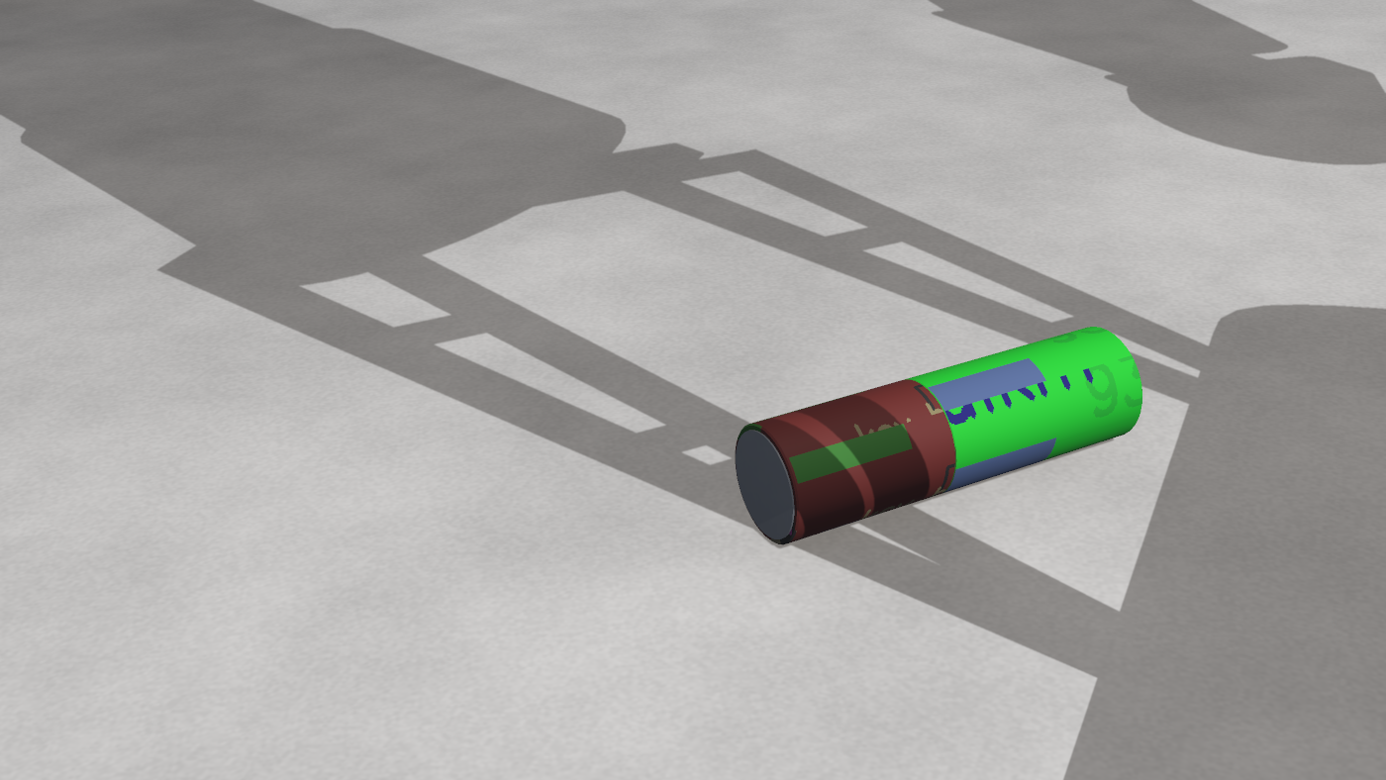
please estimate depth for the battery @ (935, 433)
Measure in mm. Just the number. 184
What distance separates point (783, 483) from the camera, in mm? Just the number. 178
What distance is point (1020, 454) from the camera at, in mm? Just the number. 191
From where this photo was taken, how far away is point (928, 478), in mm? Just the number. 185
